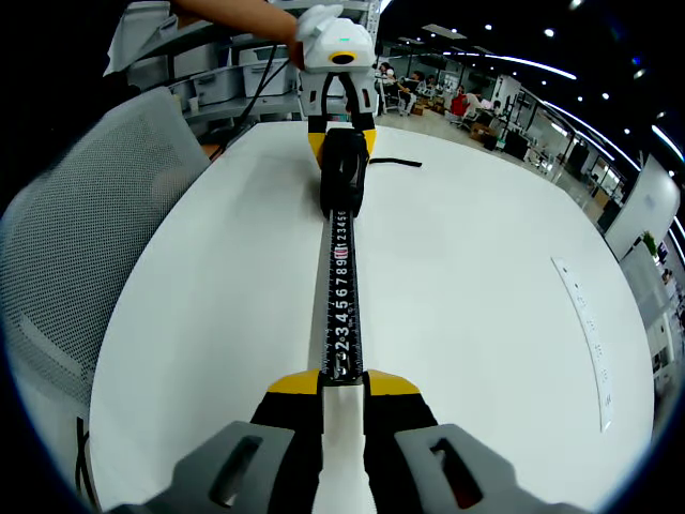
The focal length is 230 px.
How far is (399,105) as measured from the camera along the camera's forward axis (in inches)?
128.43

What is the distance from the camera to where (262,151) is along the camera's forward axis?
1.154ft

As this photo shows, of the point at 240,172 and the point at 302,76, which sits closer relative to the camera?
the point at 302,76

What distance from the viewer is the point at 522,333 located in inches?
6.68

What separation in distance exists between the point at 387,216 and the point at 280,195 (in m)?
0.133

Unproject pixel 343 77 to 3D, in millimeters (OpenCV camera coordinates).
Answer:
(-4, -224, 202)

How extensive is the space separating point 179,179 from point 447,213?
15.95 inches

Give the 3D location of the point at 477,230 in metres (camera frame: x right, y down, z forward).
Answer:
(0.175, -0.046, 0.263)

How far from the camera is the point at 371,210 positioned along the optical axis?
260 millimetres

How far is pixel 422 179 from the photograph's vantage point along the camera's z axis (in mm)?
330

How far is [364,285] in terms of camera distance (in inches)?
7.53

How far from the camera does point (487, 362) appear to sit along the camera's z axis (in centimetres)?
15.2

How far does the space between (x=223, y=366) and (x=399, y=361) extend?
0.128 meters

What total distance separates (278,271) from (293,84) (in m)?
1.407

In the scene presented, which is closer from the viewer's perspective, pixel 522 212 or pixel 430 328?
pixel 430 328

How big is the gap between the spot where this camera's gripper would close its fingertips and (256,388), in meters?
0.068

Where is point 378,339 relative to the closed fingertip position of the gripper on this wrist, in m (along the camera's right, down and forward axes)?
(0.020, -0.006, 0.036)

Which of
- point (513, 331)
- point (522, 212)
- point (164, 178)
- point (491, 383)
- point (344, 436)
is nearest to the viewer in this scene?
point (344, 436)

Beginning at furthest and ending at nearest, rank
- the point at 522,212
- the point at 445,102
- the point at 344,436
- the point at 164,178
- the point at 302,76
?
the point at 445,102, the point at 522,212, the point at 164,178, the point at 302,76, the point at 344,436

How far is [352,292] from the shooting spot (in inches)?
6.48

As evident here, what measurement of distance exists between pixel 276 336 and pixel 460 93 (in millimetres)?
5483

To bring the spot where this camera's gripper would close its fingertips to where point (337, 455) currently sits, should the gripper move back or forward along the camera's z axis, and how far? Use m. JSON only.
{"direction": "back", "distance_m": 0.020}

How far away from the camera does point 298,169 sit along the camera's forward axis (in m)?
0.310

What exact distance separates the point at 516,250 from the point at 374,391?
29.1cm

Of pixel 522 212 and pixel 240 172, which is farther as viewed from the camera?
pixel 522 212

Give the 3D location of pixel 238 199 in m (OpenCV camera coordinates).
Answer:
(-0.136, -0.083, 0.254)

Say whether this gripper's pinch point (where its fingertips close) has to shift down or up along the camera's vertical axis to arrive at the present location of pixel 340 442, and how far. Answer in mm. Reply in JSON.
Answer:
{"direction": "down", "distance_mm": 50}
